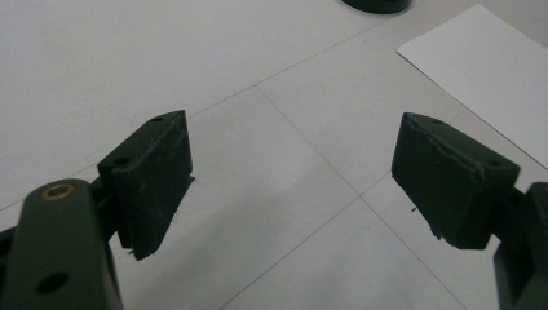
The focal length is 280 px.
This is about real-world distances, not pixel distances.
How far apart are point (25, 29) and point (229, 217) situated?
0.188 metres

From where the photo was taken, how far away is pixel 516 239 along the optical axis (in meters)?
0.064

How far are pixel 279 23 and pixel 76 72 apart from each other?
13.8 cm

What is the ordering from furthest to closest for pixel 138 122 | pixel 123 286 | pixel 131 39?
pixel 131 39
pixel 138 122
pixel 123 286

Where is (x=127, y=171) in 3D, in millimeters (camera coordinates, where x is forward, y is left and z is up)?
(68, 35, -4)

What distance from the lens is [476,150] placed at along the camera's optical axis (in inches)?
2.95

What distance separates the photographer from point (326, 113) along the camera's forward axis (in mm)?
166

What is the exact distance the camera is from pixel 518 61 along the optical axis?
0.204 meters

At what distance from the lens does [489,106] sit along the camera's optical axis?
0.587ft

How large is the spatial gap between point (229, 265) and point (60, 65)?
159 mm

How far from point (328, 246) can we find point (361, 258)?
0.015 metres

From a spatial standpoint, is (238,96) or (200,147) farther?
(238,96)

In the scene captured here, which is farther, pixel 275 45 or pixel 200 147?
pixel 275 45

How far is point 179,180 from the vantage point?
0.096m

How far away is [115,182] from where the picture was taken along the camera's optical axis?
6.9 cm

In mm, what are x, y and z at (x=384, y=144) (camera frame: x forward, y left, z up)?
(158, -63, 6)

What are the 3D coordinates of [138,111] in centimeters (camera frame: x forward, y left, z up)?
(15.6, 7.5, 2.4)

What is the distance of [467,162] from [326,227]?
72 millimetres

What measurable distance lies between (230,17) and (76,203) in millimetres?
184

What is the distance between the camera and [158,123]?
0.091 m

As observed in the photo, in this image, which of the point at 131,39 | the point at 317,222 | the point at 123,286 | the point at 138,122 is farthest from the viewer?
the point at 131,39

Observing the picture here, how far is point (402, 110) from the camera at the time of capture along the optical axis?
0.564 ft

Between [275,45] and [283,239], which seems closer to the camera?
[283,239]
